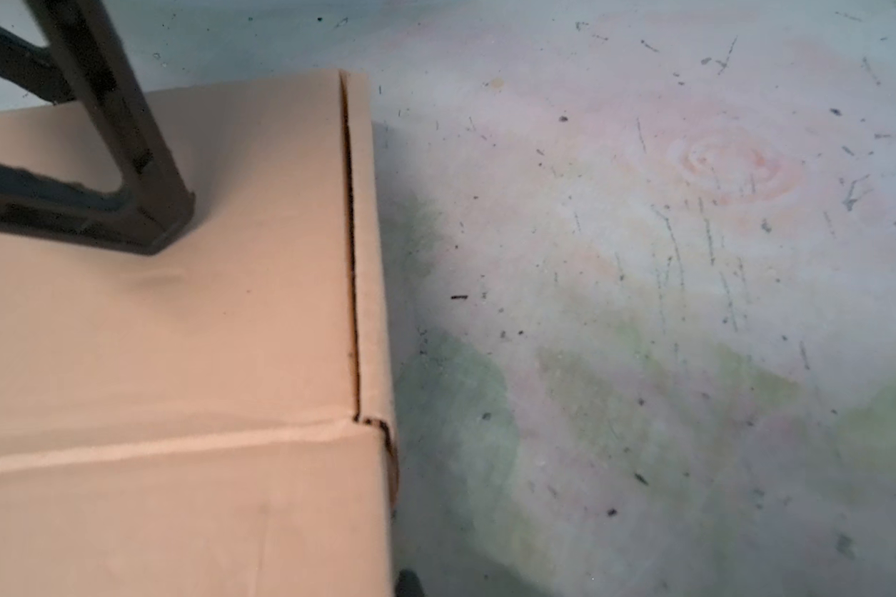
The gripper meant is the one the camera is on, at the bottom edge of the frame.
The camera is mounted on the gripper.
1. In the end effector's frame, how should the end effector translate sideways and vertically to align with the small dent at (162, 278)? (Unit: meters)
It's 0.047 m left and 0.049 m up.
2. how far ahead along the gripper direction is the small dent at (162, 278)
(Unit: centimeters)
3.2 cm ahead.
